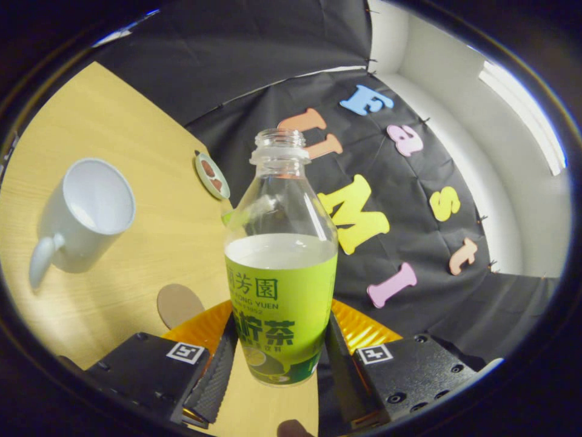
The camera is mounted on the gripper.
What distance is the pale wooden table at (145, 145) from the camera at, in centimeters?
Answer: Roughly 36.4 cm.
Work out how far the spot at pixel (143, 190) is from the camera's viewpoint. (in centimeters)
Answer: Roughly 30.1 cm.
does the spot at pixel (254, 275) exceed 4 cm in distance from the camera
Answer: Yes.
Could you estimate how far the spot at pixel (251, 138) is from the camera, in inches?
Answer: Roughly 34.6 in.
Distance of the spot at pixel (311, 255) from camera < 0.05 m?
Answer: No.
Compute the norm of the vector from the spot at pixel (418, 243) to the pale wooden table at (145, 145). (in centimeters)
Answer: Roughly 120.2 cm.
